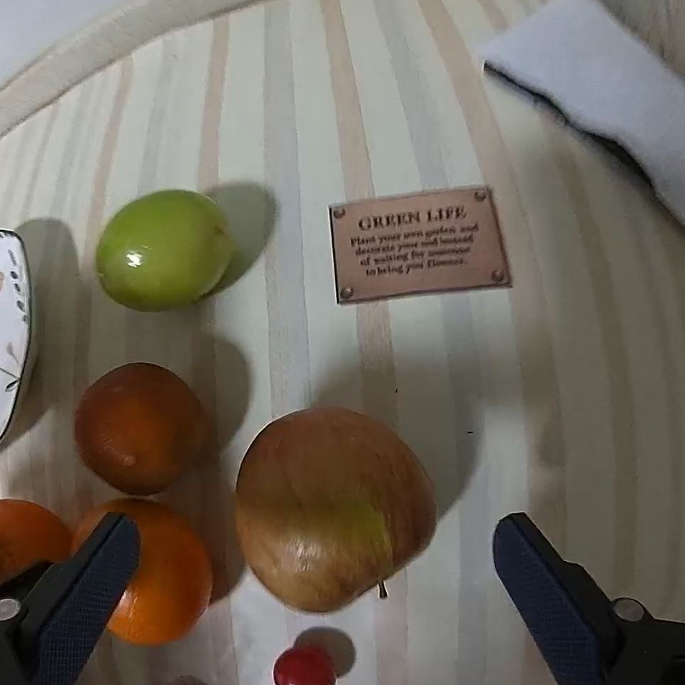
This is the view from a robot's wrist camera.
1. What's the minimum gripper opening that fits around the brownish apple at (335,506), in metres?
0.059
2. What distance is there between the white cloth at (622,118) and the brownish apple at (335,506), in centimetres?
20.9
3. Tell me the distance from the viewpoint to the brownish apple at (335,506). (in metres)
0.114
